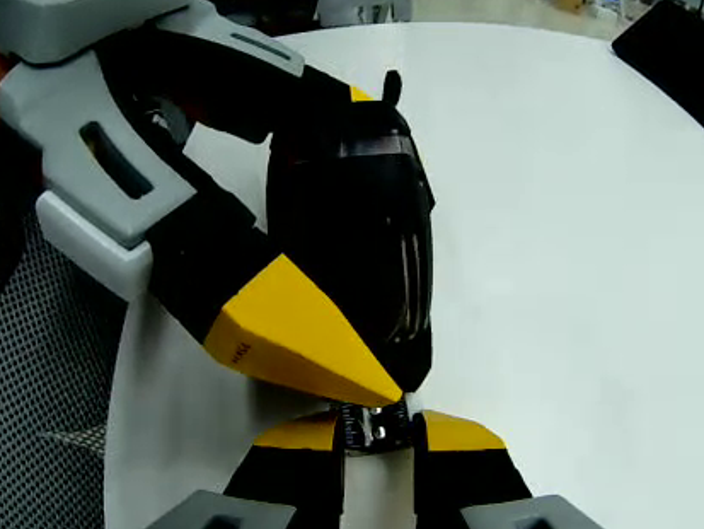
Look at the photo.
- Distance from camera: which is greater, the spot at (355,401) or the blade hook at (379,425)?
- The blade hook at (379,425)
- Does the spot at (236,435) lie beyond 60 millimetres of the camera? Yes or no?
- Yes
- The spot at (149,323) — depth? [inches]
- 6.6 inches
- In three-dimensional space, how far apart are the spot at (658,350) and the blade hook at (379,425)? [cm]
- 14.3 centimetres
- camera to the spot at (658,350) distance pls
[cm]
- 12.9 centimetres
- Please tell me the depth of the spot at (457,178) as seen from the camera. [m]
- 0.202 metres
